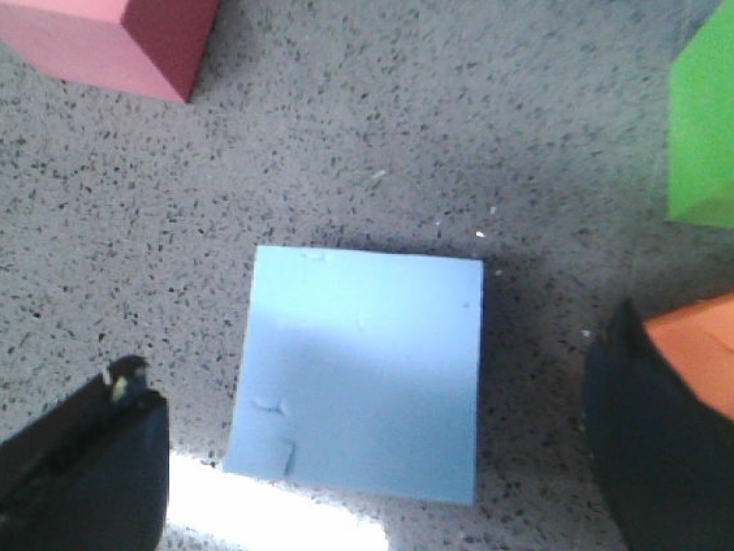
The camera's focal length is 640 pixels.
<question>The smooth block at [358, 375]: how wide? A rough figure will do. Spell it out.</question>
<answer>six centimetres</answer>
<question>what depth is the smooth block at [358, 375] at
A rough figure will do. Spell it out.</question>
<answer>sixteen centimetres</answer>
